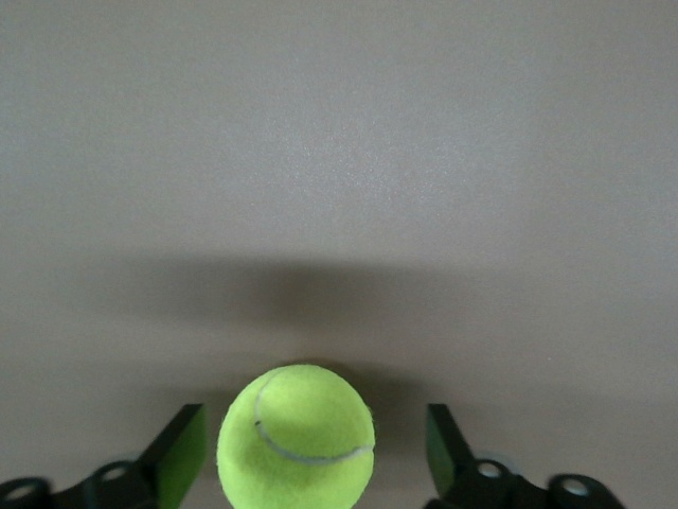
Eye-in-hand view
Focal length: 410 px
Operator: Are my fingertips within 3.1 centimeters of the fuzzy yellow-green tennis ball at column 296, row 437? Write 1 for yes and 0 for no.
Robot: 1
